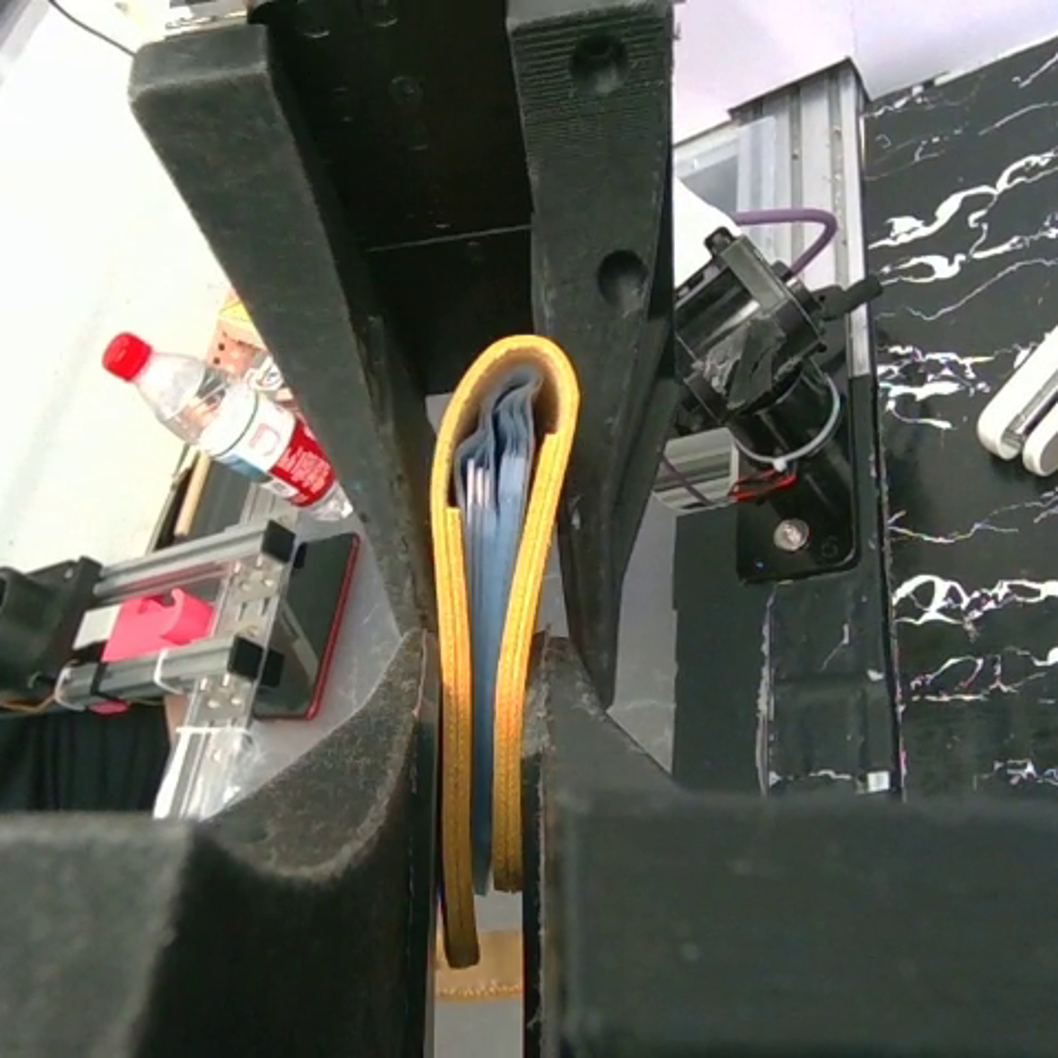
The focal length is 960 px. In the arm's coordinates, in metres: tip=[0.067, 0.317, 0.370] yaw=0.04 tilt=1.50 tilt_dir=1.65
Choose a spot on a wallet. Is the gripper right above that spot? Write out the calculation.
Wallet: pixel (501, 598)
Spot straight below the gripper: (999, 989)
Error right in the picture ≈ 0.017 m, ignoring height (the point only appears left of the landing spot because of the viewpoint)
Error up in the picture ≈ -0.007 m, ignoring height (the point only appears above the landing spot because of the viewpoint)
Picture right, in the arm's axes = (cos(yaw), sin(yaw)) = (cos(0.04), sin(0.04)) = (0.999, 0.040)
Picture up, in the arm's axes = (-sin(yaw), cos(yaw)) = (-0.040, 0.999)
Move = error right × picture right + error up × picture up = 0.017 × (0.999, 0.040) + (-0.007) × (-0.040, 0.999) = (0.017, -0.006) m
New position = tip + move = (0.067, 0.317) + (0.017, -0.006) = (0.084, 0.311) m
Distance to move = √(0.017² + (-0.006)²) = 0.018 m
Lined up (within 0.02 m)? 0.018 < 0.02, so yes
